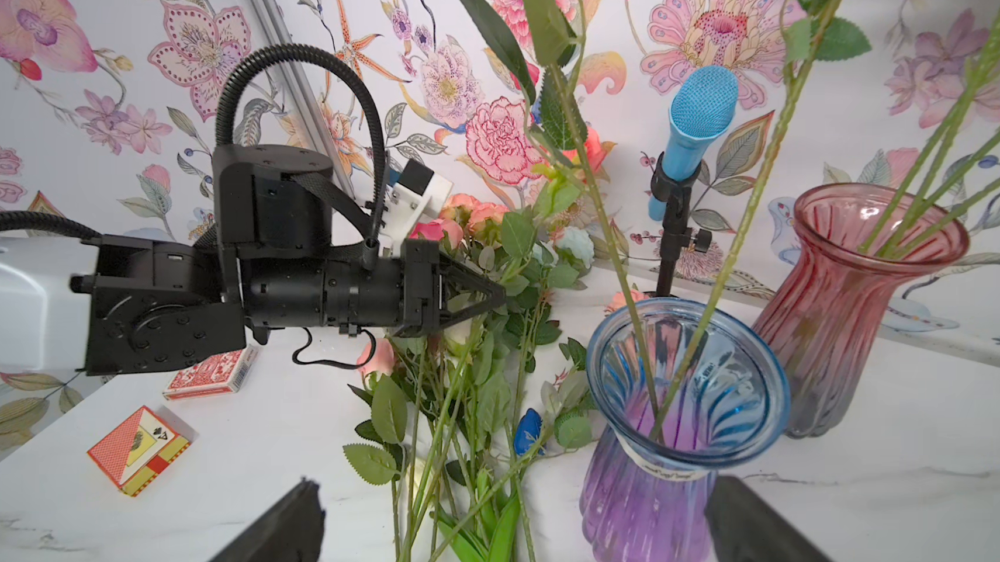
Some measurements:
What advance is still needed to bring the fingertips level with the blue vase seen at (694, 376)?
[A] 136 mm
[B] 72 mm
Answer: [A] 136 mm
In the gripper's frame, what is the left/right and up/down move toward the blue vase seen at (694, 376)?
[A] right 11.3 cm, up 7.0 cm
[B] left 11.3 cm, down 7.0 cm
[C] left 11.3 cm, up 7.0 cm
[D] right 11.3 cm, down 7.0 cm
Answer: [D] right 11.3 cm, down 7.0 cm
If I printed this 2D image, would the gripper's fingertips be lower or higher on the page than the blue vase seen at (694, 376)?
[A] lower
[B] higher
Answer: [A] lower
